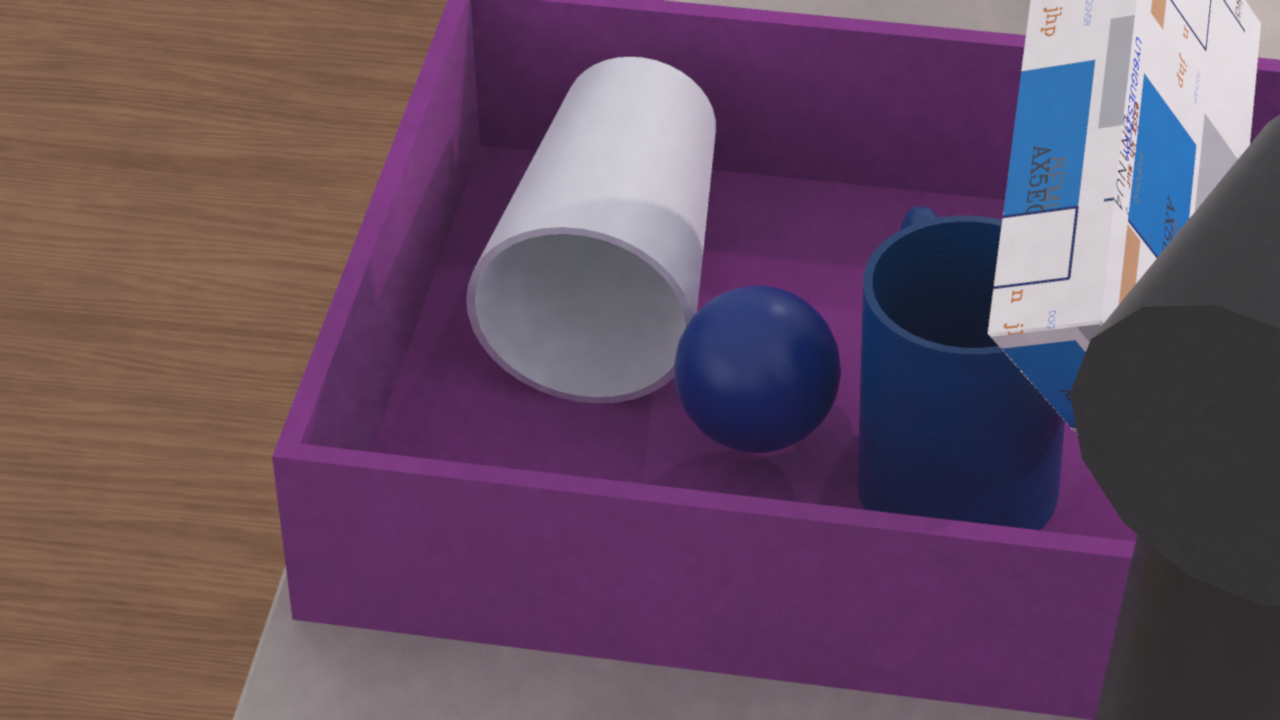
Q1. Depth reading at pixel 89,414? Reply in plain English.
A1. About 262.9 centimetres from the camera.

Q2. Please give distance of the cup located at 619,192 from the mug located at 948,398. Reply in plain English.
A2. ~14.7 centimetres

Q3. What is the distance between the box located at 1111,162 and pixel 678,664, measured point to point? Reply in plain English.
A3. Close to 21.8 centimetres.

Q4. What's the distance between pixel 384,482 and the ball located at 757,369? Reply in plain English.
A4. roughly 13.5 centimetres

